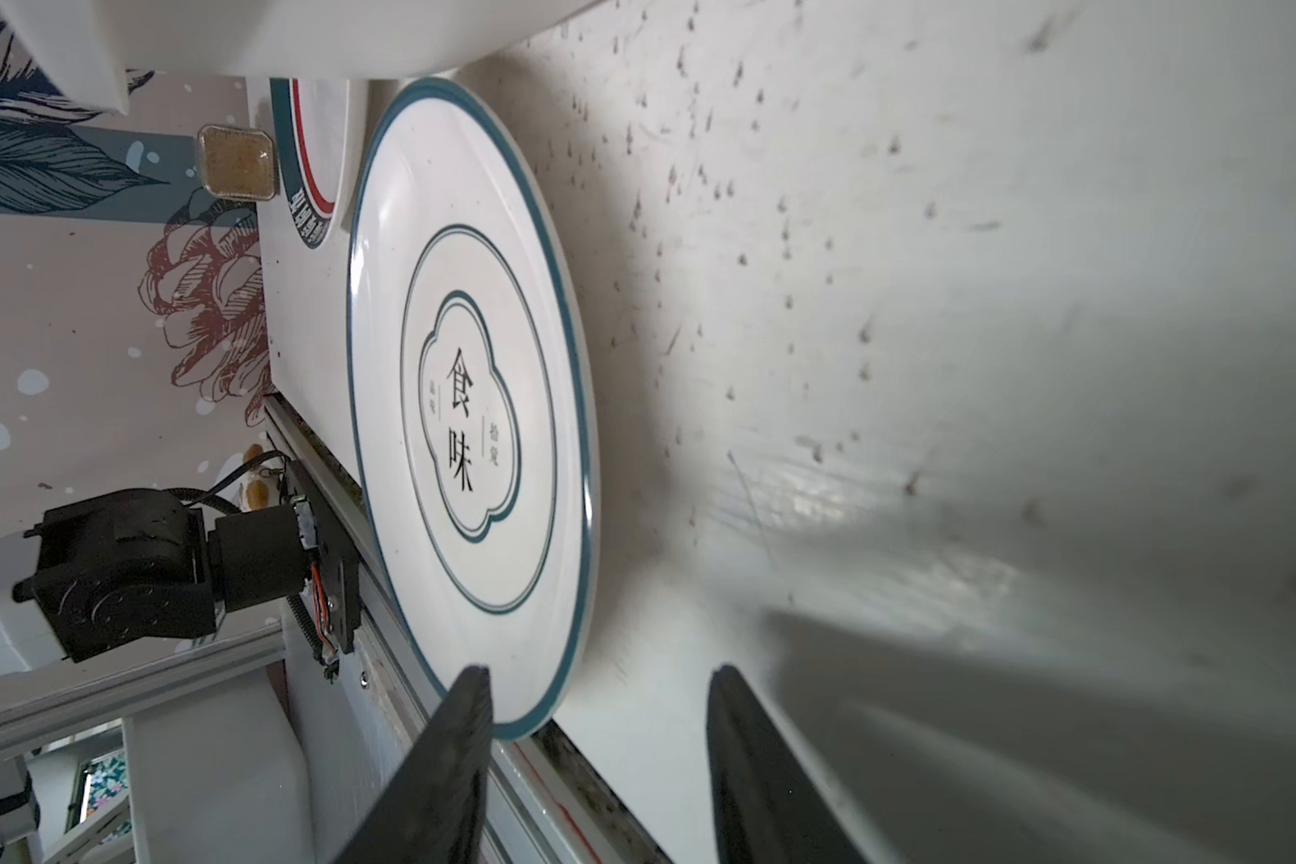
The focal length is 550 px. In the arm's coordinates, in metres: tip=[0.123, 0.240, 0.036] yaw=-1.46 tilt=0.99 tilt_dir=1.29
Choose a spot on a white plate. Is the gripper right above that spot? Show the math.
White plate: at (472, 407)
Going straight down, the gripper lands at: (708, 640)
Offset right in the picture ≈ -0.093 m
Offset up in the picture ≈ 0.030 m
Picture right, in the arm's axes = (cos(yaw), sin(yaw)) = (cos(-1.46), sin(-1.46)) = (0.111, -0.994)
Picture up, in the arm's axes = (-sin(yaw), cos(yaw)) = (0.994, 0.111)
Move = offset right × picture right + offset up × picture up = -0.093 × (0.111, -0.994) + 0.030 × (0.994, 0.111) = (0.019, 0.096) m
Target = tip + move = (0.123, 0.240) + (0.019, 0.096) = (0.142, 0.336) m
Length of the move = √(0.019² + 0.096²) = 0.098 m
Lined up (within 0.02 m)? 0.098 ≥ 0.02, so no
